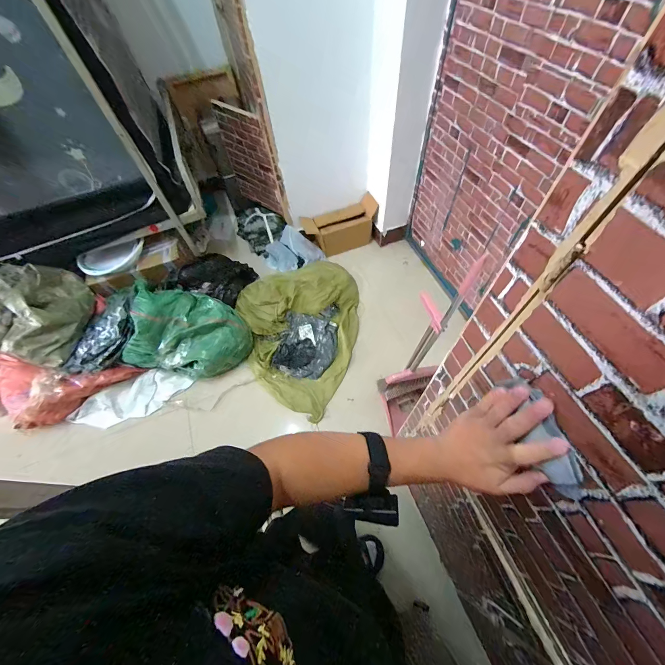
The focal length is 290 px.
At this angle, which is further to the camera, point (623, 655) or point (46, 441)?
point (46, 441)

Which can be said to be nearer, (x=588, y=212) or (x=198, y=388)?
(x=588, y=212)

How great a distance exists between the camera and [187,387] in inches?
60.68

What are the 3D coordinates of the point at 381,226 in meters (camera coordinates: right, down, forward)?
(0.308, -0.675, 1.856)

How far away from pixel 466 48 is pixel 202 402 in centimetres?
188.5

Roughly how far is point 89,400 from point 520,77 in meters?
2.23

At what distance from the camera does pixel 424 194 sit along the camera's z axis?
1600 mm

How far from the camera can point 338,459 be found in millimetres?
345

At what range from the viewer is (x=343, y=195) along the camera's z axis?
6.021 ft

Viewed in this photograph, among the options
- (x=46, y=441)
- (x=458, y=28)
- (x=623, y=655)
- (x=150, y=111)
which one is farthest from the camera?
(x=150, y=111)

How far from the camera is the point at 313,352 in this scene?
1583mm

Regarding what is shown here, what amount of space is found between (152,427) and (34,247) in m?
1.14

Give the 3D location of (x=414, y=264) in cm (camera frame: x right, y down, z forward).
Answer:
(53.4, -44.2, 189.2)

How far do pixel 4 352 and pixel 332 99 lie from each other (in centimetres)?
208.9

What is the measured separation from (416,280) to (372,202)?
0.56 metres

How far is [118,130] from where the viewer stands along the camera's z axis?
48.14 inches

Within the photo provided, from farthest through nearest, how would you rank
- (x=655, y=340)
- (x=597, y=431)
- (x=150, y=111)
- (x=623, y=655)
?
(x=150, y=111), (x=623, y=655), (x=597, y=431), (x=655, y=340)

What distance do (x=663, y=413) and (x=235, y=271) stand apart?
1797 mm

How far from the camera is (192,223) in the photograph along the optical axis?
1.70 m

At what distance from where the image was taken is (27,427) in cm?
143.7

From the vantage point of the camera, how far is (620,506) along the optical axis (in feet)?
0.85

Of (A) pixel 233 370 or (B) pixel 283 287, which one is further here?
(B) pixel 283 287

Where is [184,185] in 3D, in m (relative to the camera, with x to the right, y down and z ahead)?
(-0.776, -0.768, 1.531)
